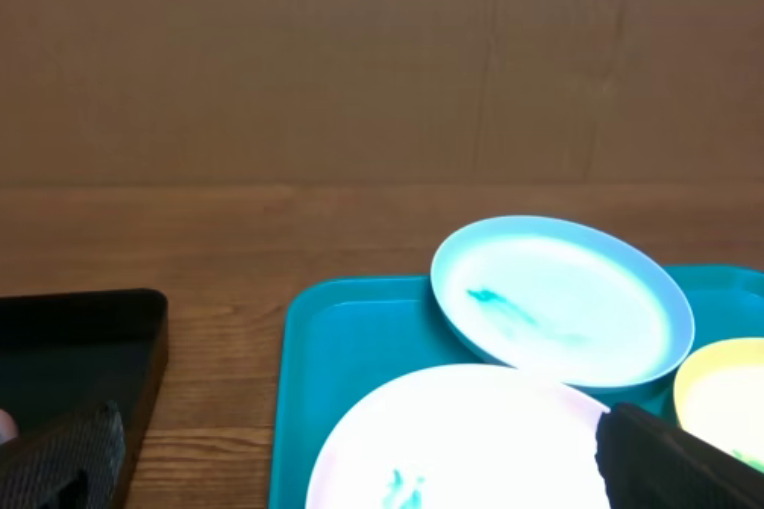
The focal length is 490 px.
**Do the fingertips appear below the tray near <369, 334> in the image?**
yes

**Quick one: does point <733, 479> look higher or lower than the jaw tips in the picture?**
lower

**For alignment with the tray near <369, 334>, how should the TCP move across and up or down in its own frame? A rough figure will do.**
0.01 metres right, 0.15 metres down

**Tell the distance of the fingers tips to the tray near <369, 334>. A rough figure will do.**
approximately 0.27 metres

